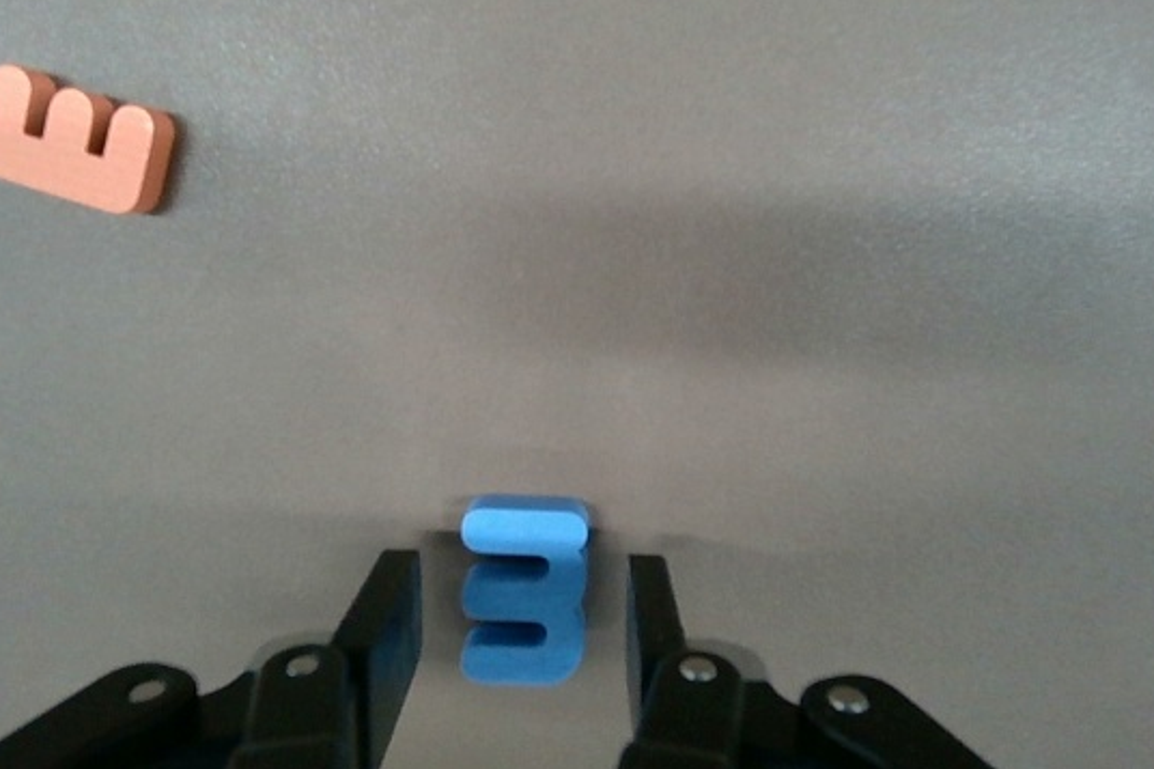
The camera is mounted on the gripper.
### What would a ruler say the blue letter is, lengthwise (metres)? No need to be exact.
0.04 m

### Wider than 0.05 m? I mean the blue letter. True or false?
false

